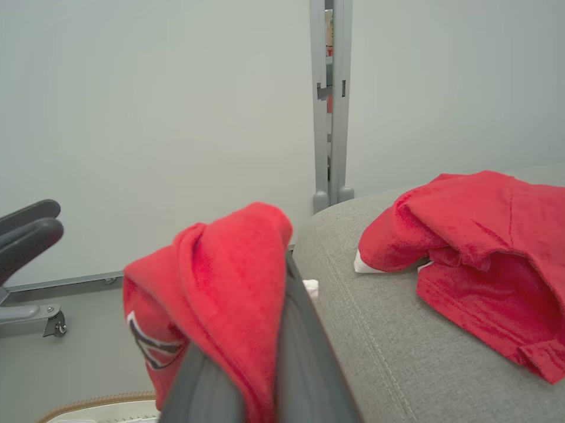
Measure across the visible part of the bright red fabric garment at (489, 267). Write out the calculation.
True span ≈ 14.7 cm
Endpoints: (453, 322), (544, 185)
Span in the image = √((544 − 453)² + (322 − 185)²) = 164 px
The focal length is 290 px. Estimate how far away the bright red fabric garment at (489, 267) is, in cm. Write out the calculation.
Depth = focal length × true span / span in the image = 290 × 14.7 / 164 = 26.0 cm
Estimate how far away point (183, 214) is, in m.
0.763
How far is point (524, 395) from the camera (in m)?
0.193
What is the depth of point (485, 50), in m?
0.618
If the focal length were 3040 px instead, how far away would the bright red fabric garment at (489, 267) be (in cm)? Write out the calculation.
Depth = focal length × true span / span in the image = 3040 × 14.7 / 164 = 272.5 cm
